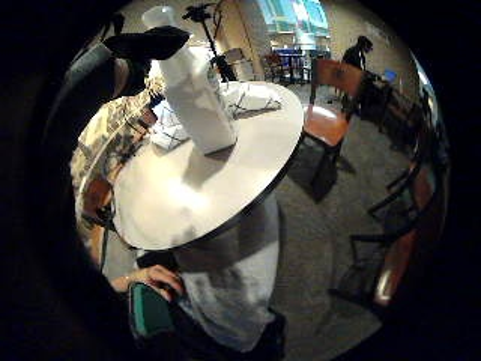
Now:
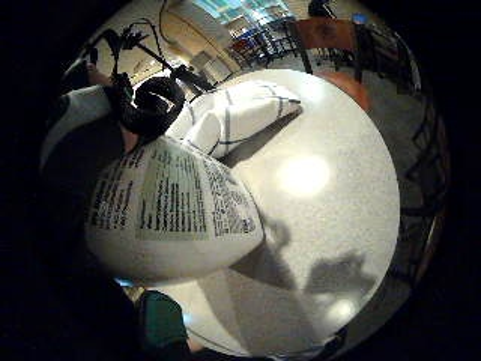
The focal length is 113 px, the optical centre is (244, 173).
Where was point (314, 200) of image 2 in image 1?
[265, 123]
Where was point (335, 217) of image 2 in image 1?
[271, 127]
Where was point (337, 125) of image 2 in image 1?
[286, 108]
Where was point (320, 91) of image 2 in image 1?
[290, 98]
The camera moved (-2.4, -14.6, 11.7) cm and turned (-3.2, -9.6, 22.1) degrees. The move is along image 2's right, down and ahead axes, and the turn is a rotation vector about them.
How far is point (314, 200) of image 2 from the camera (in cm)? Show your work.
Same point in image 1: (265, 123)
Lens distortion: too large to triangulate
Depth ≈ 7.8 cm
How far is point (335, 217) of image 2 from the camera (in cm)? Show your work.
Same point in image 1: (271, 127)
Lens distortion: too large to triangulate
Depth ≈ 6.5 cm
